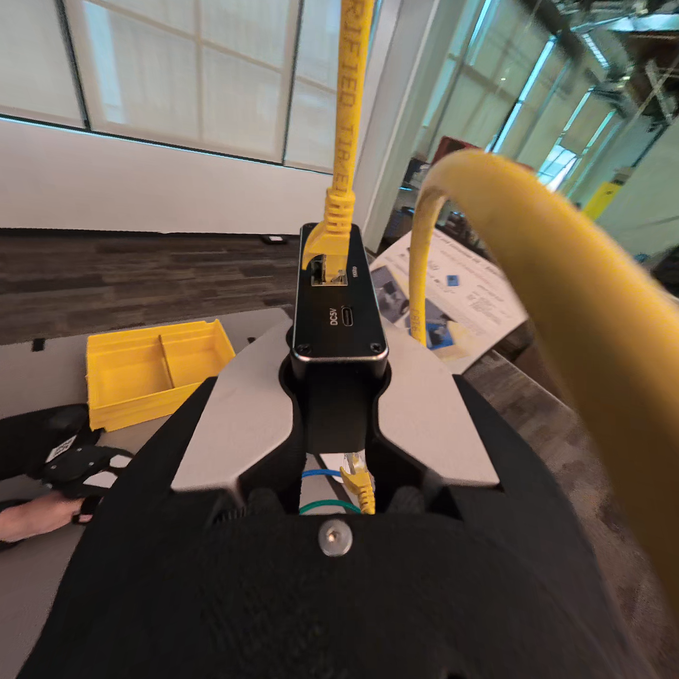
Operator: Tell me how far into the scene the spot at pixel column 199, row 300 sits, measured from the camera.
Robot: 2.14m
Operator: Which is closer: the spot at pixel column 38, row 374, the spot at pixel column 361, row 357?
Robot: the spot at pixel column 361, row 357
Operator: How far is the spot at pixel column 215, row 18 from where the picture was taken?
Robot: 2.07m
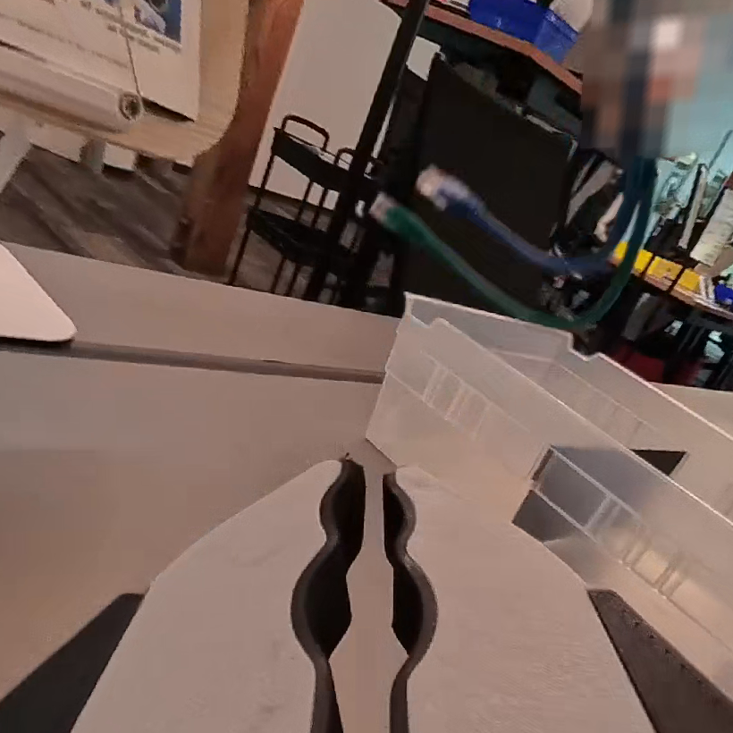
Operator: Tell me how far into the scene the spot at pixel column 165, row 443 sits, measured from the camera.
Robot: 0.39m
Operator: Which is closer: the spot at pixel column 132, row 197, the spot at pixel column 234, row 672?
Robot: the spot at pixel column 234, row 672
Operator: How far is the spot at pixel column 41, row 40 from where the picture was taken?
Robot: 0.37m
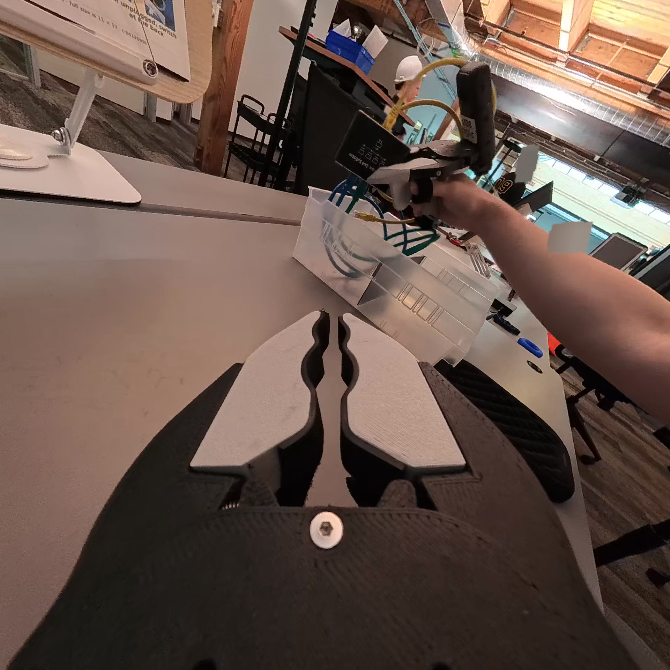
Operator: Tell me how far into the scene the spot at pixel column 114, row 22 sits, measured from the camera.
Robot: 0.24m
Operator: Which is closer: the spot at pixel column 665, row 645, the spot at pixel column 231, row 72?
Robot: the spot at pixel column 665, row 645
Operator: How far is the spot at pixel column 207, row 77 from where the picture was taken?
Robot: 0.32m
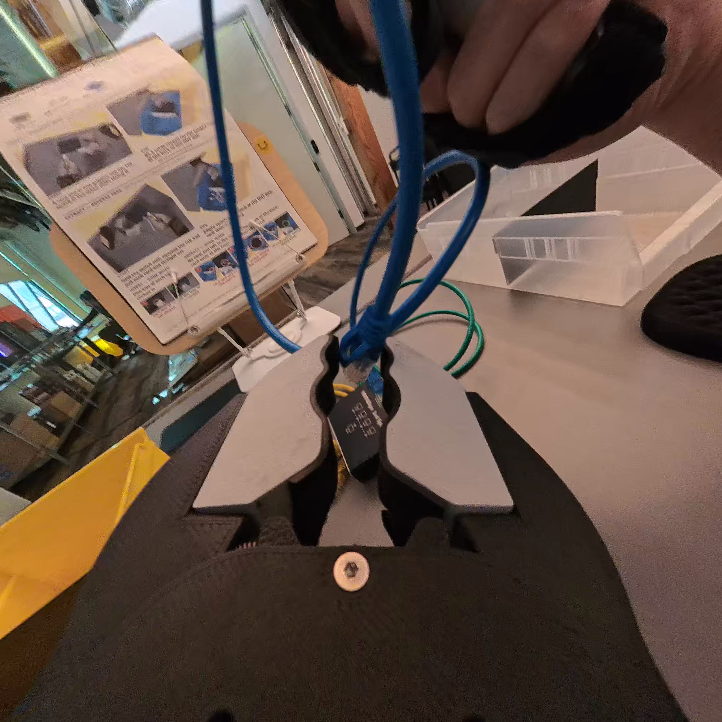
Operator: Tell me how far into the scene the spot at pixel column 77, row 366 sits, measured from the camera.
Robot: 4.31m
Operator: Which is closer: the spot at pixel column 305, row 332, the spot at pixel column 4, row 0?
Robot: the spot at pixel column 305, row 332
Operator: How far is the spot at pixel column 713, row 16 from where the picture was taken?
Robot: 0.10m
